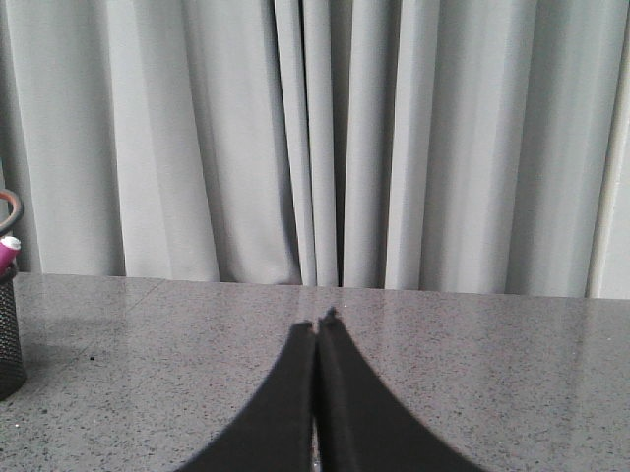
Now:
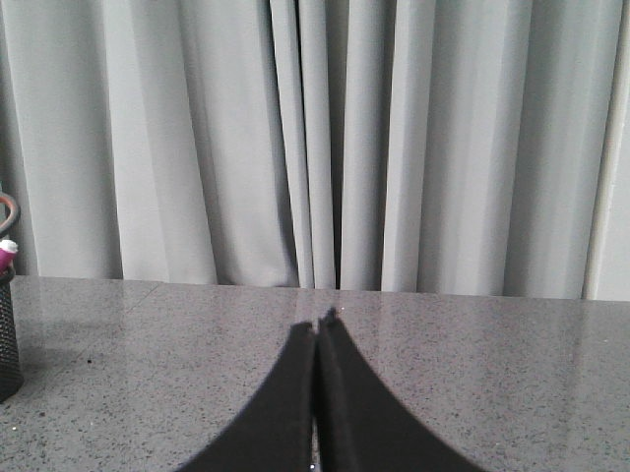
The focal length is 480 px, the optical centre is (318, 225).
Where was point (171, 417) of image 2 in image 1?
[174, 415]
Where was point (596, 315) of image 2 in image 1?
[599, 313]
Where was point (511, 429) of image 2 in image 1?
[514, 427]
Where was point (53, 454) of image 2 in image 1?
[56, 452]
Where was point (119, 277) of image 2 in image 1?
[122, 274]
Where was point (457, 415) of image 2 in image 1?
[459, 413]
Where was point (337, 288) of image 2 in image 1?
[339, 286]
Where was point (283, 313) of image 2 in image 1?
[286, 310]
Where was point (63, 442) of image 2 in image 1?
[65, 440]
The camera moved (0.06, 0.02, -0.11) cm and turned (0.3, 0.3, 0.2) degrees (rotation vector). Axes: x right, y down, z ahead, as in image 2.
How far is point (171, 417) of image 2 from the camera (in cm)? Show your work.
In image 1: (174, 415)
Lens distortion: small
Corrected for the turn = (174, 415) rotated by (-0.3, -0.3, -0.2) degrees = (172, 419)
Parallax in y = 419 − 417 = 2 px, too small to triangulate
Depth by eye ≈ 36.9 cm
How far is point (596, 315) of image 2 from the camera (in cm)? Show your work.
In image 1: (599, 313)
Lens distortion: small
Corrected for the turn = (599, 313) rotated by (-0.3, -0.3, -0.2) degrees = (596, 314)
Parallax in y = 314 − 315 = -1 px, too small to triangulate
Depth by eye ≈ 59.4 cm
